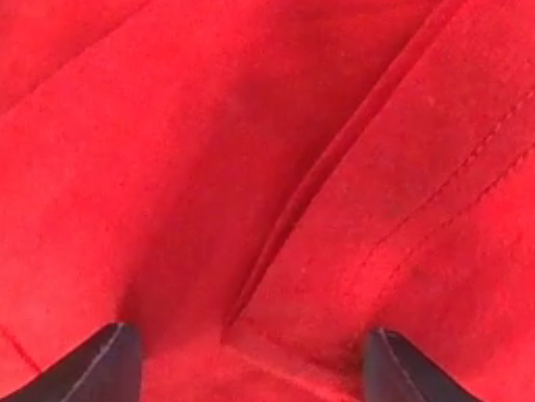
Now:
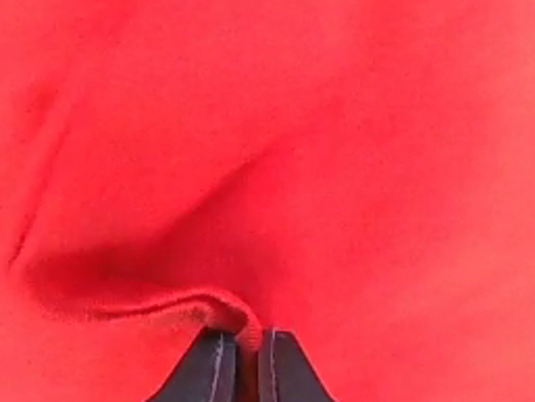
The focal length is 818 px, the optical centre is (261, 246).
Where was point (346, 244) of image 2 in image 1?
out of view
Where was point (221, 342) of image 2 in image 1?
on the gripper
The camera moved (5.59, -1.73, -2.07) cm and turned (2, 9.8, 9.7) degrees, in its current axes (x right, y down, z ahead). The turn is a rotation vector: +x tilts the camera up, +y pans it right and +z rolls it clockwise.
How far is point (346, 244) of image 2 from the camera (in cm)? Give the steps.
Match in image 1: out of view, so can't triangulate
Depth by eye ≈ 16.7 cm
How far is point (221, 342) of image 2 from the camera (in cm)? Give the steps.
Match in image 1: it moves with the camera, so can't triangulate
Depth by eye ≈ 13.5 cm
